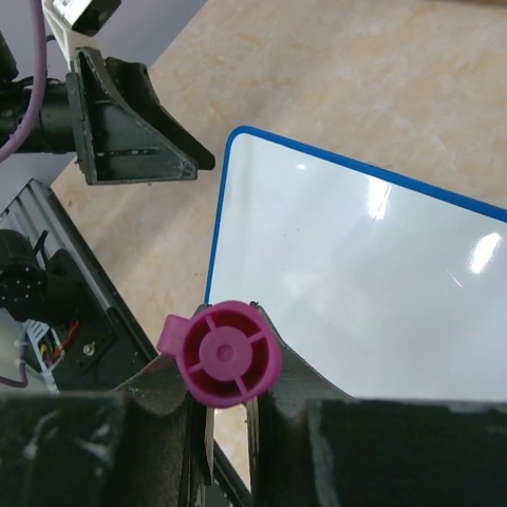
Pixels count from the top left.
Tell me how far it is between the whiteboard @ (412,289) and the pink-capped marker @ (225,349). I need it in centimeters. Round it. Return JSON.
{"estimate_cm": 20}
